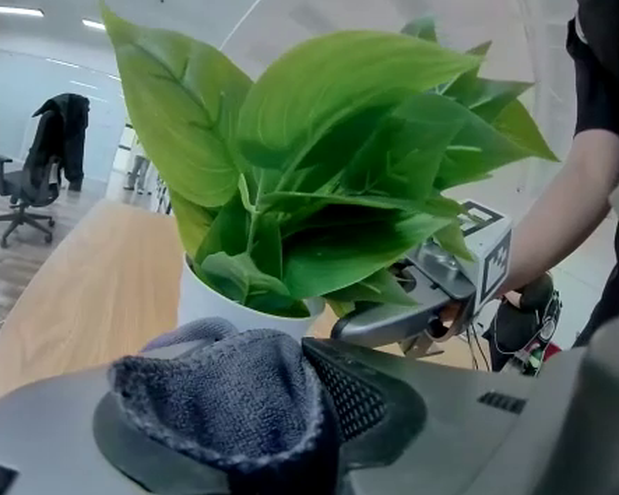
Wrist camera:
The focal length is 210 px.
Prompt: Depth estimate for the spot at (250, 67), please.
Response: 3.44 metres

Prompt: Could you work out the distance between the spot at (389, 325) and the spot at (250, 67)?
Response: 5.14 metres

Prompt: Give an estimate of the distance between the spot at (104, 87) and the spot at (357, 339).
Response: 5.62 metres

Prompt: So how far away from us is the spot at (389, 325) in this picture?
Response: 0.15 metres

Prompt: How far off is the spot at (357, 339) from whoever took this picture?
Response: 0.14 metres

Prompt: What distance separates the spot at (104, 87) from the camera?
Response: 2.31 metres

